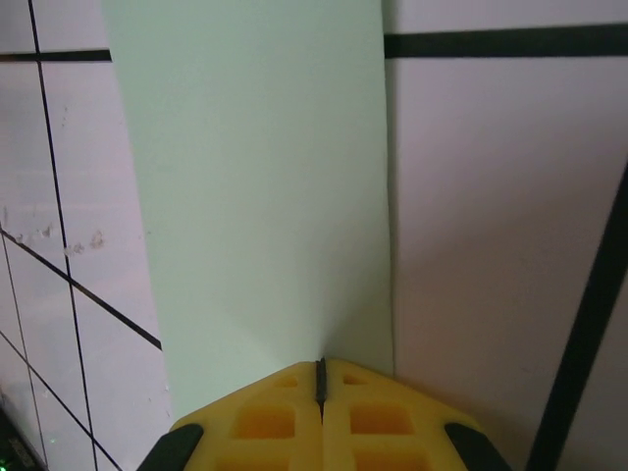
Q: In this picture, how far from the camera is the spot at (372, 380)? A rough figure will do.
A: Close to 78 millimetres.
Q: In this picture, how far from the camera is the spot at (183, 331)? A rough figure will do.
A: Close to 132 millimetres.
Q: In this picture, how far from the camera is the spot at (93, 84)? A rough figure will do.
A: Close to 135 millimetres.
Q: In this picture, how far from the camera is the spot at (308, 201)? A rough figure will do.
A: Close to 87 millimetres.
